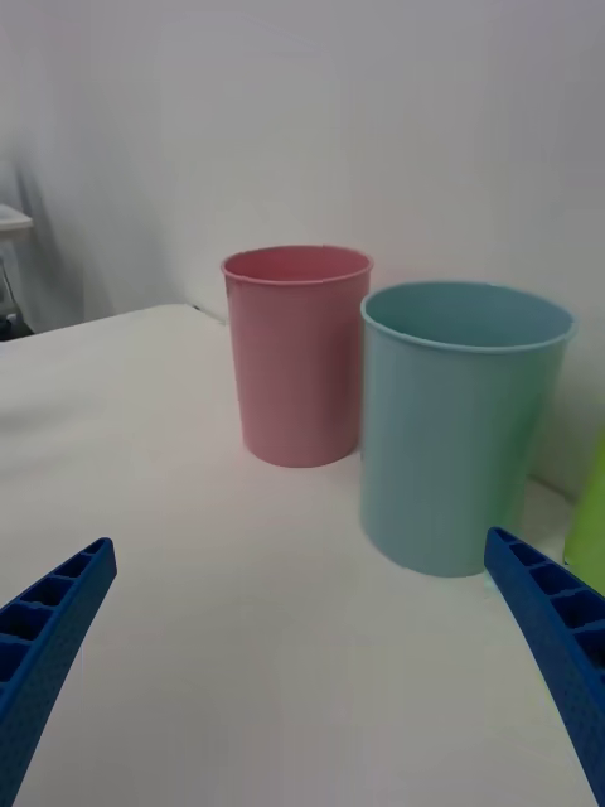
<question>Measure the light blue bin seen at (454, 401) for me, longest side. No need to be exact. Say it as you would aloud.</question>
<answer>Twenty-six centimetres.</answer>
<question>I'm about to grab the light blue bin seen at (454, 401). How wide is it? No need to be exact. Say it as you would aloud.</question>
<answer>Fourteen centimetres.</answer>
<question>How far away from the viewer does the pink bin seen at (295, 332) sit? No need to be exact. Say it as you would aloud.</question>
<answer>Fifty centimetres.</answer>
